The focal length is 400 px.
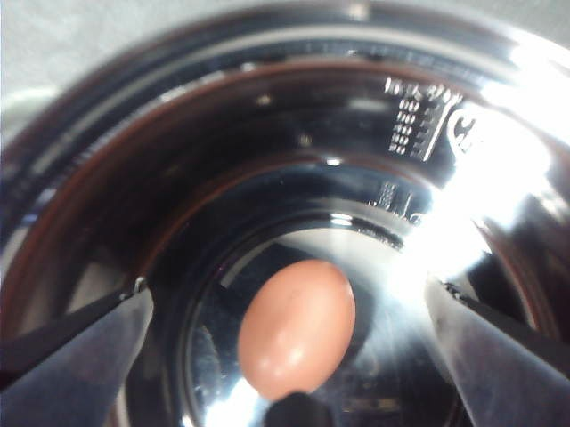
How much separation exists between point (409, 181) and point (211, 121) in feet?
0.310

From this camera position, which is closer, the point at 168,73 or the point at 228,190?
the point at 168,73

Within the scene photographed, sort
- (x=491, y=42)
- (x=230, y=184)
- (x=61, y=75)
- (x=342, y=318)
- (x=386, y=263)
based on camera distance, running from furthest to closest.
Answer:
(x=61, y=75), (x=386, y=263), (x=230, y=184), (x=342, y=318), (x=491, y=42)

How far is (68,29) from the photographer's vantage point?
349 mm

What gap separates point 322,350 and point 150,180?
98mm

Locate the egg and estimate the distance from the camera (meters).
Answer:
(297, 326), 0.148 meters

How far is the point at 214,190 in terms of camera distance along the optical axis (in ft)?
0.641

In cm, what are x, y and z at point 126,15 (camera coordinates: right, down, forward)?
(-14.2, -16.9, 34.6)

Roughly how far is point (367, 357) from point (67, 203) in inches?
6.01

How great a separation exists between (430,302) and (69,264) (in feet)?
0.433

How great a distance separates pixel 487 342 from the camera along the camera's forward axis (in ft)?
0.330

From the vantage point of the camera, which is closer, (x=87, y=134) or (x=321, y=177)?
(x=87, y=134)

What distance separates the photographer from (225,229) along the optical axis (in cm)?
21.0

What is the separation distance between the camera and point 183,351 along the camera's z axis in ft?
0.670

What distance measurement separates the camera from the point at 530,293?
0.164m

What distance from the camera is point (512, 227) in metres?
0.164

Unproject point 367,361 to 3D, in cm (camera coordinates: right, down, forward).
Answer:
(3.8, 7.5, 20.2)

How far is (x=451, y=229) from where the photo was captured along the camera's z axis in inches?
7.57
